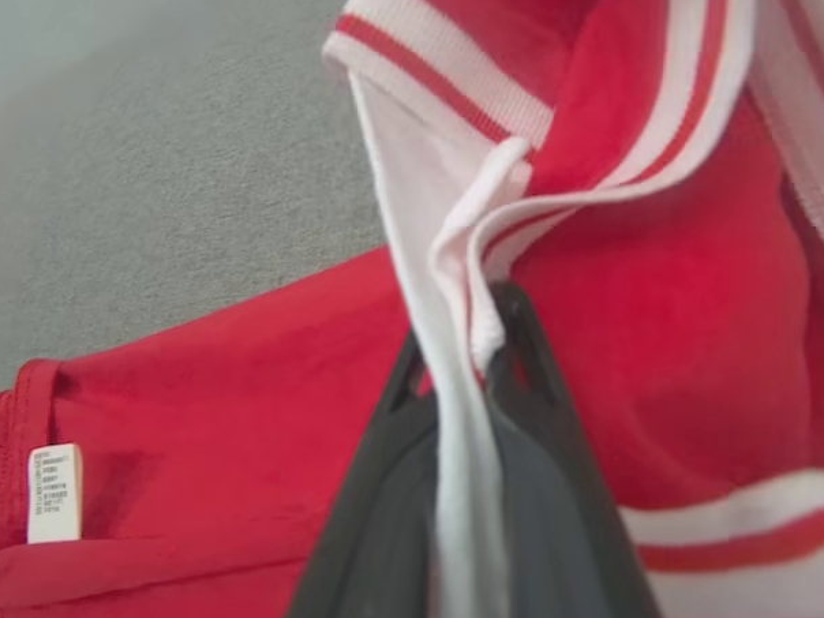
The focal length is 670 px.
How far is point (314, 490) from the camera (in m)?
0.20
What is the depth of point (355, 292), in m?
0.22
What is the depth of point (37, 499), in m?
0.22
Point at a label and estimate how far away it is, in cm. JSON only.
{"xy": [57, 464], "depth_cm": 22.4}
